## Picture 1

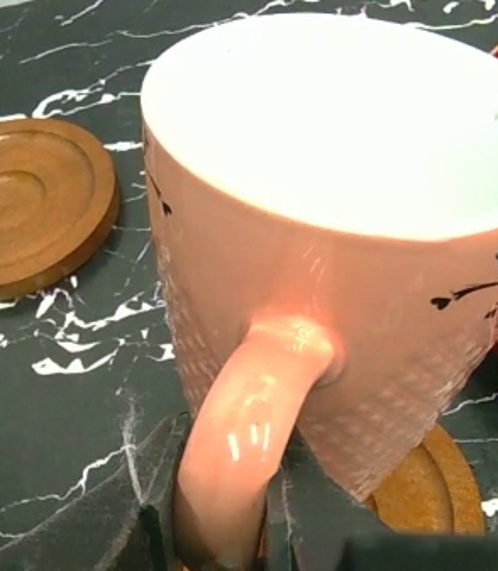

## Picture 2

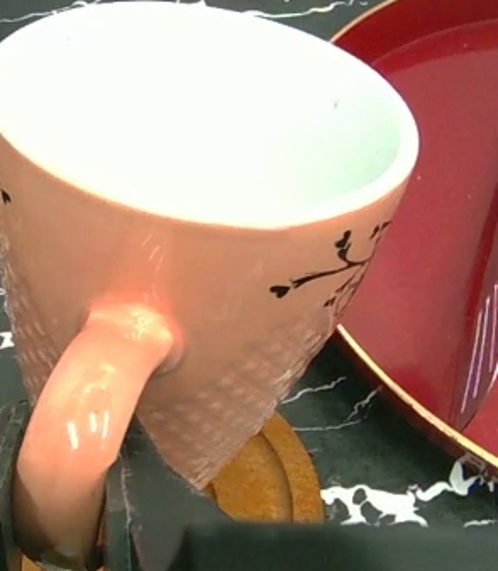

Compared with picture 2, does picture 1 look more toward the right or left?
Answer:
left
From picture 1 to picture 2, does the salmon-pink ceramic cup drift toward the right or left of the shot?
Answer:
left
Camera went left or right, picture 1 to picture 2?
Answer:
right
